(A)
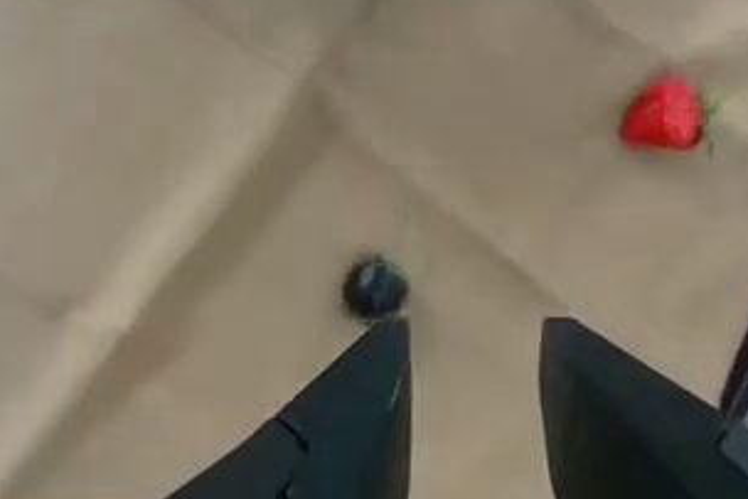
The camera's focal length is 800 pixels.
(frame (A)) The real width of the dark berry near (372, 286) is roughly 2.6cm.
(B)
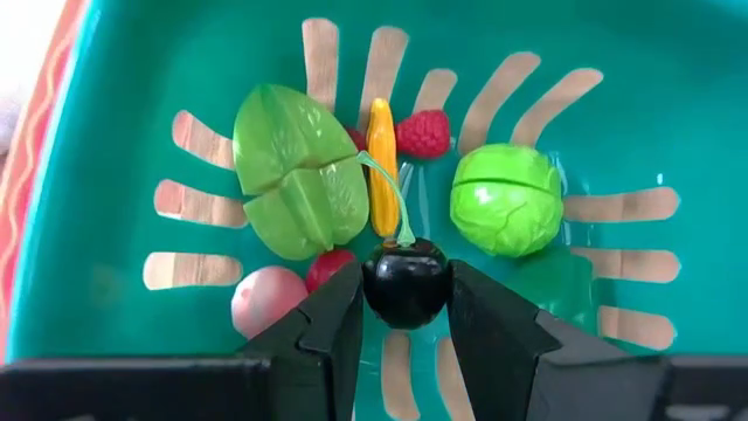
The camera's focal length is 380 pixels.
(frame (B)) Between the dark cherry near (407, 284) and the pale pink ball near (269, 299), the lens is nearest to the dark cherry.
